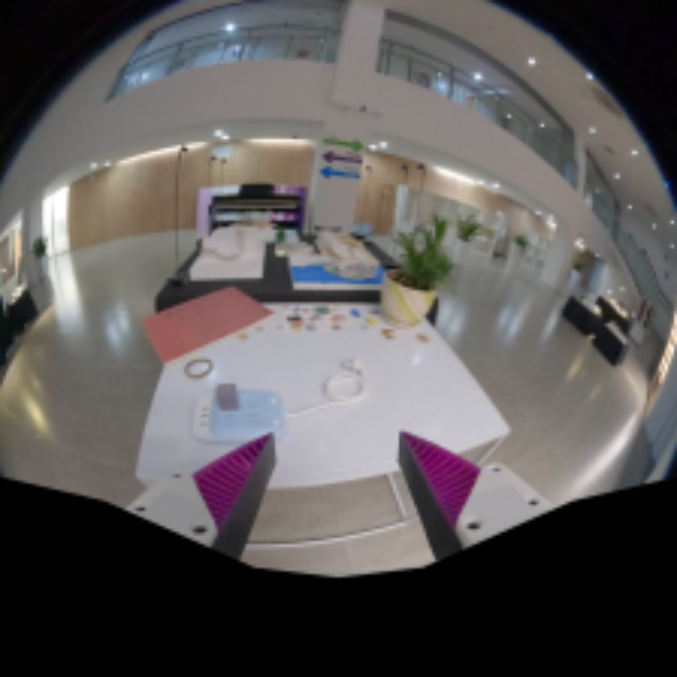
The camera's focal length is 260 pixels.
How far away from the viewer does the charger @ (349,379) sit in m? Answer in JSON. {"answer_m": 0.62}
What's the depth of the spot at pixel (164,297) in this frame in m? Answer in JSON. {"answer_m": 0.87}
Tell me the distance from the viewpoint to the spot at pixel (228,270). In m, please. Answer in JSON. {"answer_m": 1.06}
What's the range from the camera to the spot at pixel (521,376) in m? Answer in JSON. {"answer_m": 2.15}
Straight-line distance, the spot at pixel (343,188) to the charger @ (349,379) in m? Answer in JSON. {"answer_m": 3.49}
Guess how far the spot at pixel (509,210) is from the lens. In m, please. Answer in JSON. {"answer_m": 5.53}
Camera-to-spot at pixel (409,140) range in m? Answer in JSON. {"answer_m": 3.05}
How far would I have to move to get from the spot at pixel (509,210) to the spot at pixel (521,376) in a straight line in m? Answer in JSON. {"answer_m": 5.94}
